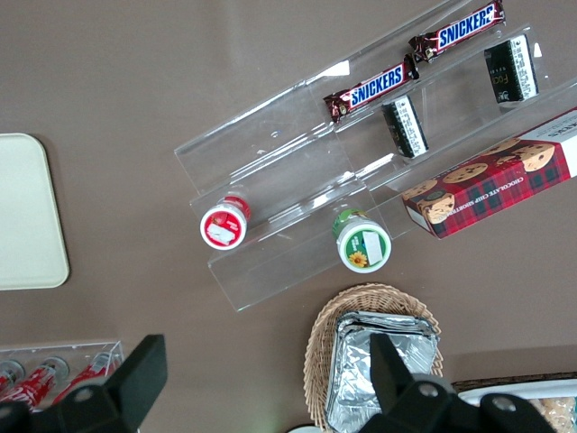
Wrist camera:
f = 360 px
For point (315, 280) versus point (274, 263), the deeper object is point (315, 280).
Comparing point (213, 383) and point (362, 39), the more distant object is point (213, 383).
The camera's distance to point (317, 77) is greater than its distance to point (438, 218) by 6.5 inches.
